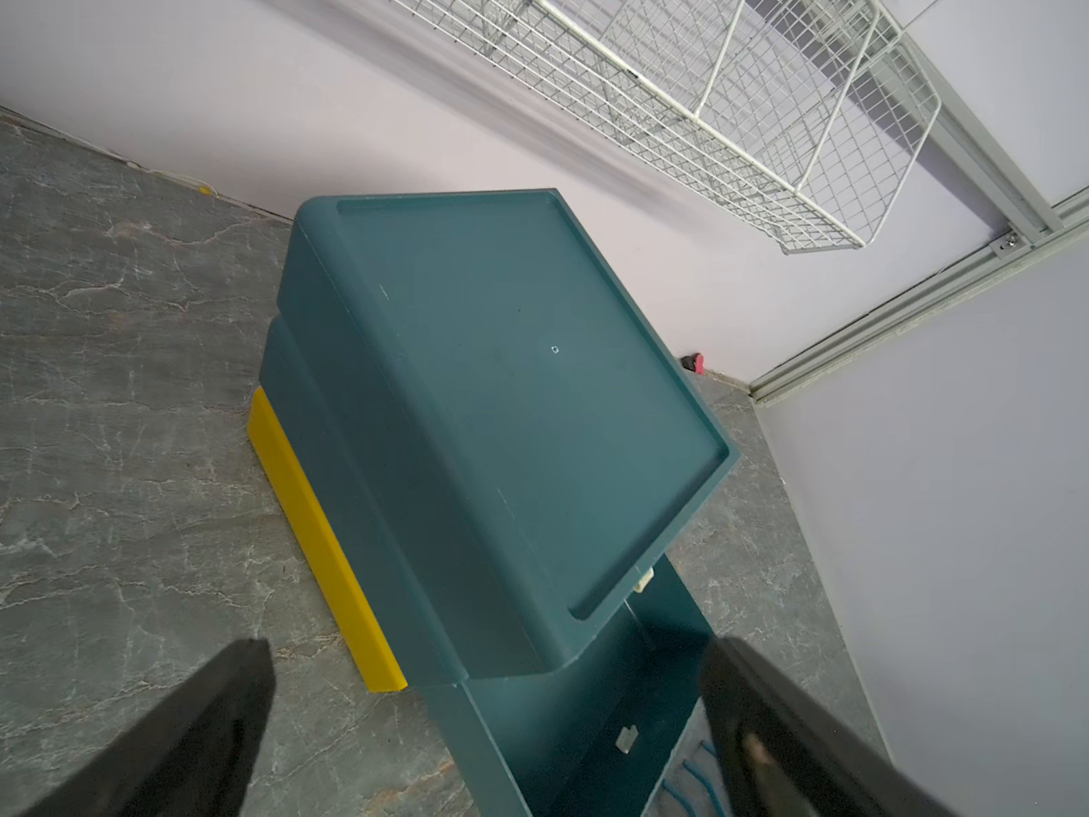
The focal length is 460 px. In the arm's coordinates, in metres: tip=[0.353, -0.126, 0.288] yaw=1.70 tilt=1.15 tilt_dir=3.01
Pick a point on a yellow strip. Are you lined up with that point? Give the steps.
Yellow strip: pixel (303, 508)
Spot straight below the gripper: (268, 718)
Offset right in the picture ~ -0.012 m, after correcting for the viewing angle (in raw pixels, the point is right of the landing spot)
Offset up in the picture ~ 0.108 m
Picture right, in the arm's axes = (cos(yaw), sin(yaw)) = (cos(1.70), sin(1.70)) = (-0.129, 0.992)
Picture up, in the arm's axes = (-sin(yaw), cos(yaw)) = (-0.992, -0.129)
Move = offset right * picture right + offset up * picture up = -0.012 * (-0.129, 0.992) + 0.108 * (-0.992, -0.129) = (-0.106, -0.026) m
Goal = tip + move = (0.353, -0.126) + (-0.106, -0.026) = (0.247, -0.152) m
Distance to move = sqrt((-0.106)**2 + (-0.026)**2) = 0.109 m
Lined up (within 0.02 m)? 0.109 >= 0.02, so no
